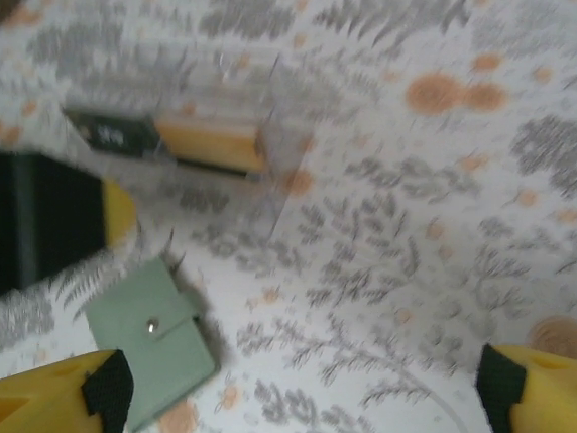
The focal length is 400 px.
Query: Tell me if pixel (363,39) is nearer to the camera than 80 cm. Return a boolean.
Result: True
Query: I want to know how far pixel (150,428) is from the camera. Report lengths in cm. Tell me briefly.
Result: The range from the camera to pixel (150,428) is 27.8 cm.
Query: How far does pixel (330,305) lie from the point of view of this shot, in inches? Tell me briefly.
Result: From the lens, pixel (330,305) is about 11.1 in away.
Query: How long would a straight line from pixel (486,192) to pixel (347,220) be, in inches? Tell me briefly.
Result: Between pixel (486,192) and pixel (347,220), the distance is 4.2 in.
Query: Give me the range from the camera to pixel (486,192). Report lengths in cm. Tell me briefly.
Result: Measured from the camera, pixel (486,192) is 28.7 cm away.
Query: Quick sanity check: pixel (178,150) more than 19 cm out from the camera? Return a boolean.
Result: True
